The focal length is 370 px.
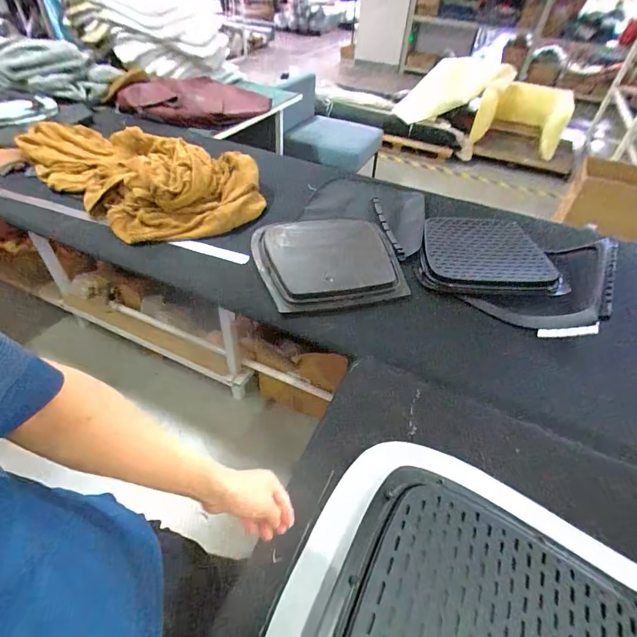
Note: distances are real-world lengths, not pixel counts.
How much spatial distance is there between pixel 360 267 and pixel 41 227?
3.550ft

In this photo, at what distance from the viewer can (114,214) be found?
120.6cm

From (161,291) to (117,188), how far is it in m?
0.475

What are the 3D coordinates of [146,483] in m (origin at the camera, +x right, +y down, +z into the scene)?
(-0.204, 0.195, 0.440)

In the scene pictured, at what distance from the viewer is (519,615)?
51.1 cm

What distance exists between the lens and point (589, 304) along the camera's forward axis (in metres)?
0.892

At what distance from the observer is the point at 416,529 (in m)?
0.585

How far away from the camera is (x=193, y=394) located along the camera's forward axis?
166.1 cm

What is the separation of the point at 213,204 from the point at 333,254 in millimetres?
472

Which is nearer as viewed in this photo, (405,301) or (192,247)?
(405,301)

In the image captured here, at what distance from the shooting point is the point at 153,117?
188.2cm

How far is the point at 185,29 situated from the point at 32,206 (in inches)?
58.51

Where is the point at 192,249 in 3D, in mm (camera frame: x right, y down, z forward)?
(-404, -220, 1190)

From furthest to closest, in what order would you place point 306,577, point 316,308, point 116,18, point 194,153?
point 116,18
point 194,153
point 316,308
point 306,577

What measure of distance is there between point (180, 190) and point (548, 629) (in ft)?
4.301

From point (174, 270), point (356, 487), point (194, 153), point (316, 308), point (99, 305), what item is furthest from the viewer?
point (99, 305)

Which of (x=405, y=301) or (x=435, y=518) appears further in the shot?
(x=405, y=301)

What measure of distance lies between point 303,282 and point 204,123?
1.333m

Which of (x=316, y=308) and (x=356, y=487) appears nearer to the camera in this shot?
(x=356, y=487)

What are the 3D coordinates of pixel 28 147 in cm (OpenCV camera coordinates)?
(-114.6, -67.7, 146.4)

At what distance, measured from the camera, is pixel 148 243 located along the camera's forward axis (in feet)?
3.911

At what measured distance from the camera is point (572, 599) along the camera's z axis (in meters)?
0.525

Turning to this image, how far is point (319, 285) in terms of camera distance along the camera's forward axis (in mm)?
1007
